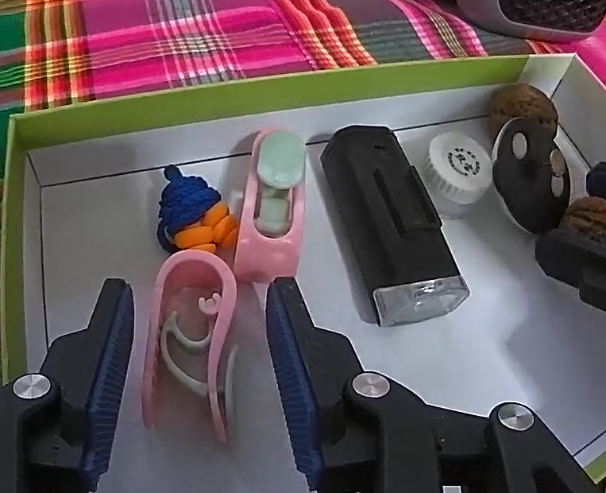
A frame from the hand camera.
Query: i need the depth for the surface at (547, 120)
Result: It's roughly 180 millimetres from the lens.
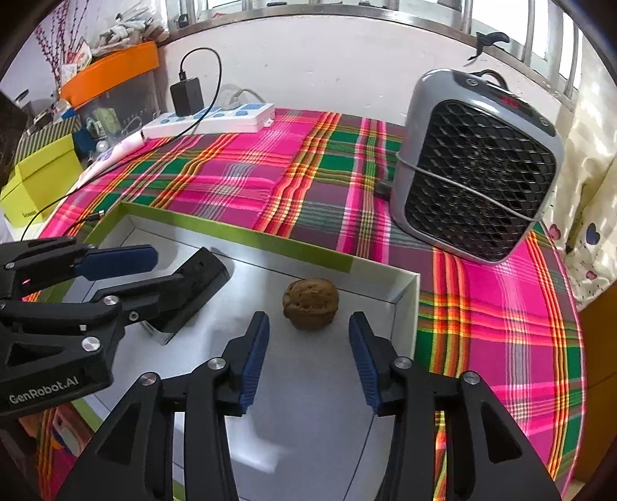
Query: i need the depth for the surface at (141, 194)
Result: It's roughly 221 millimetres from the lens.
